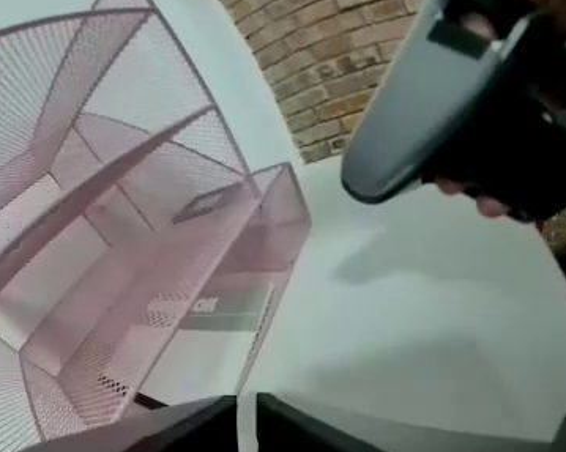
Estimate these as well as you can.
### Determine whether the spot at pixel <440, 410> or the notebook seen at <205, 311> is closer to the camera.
spot at pixel <440, 410>

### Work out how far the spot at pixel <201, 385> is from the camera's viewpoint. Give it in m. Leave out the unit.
0.15

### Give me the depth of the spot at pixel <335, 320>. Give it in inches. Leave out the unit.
7

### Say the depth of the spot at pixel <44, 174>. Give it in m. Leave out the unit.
0.26

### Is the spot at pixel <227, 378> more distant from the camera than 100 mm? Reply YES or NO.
YES.

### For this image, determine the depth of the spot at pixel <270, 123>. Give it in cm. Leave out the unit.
75

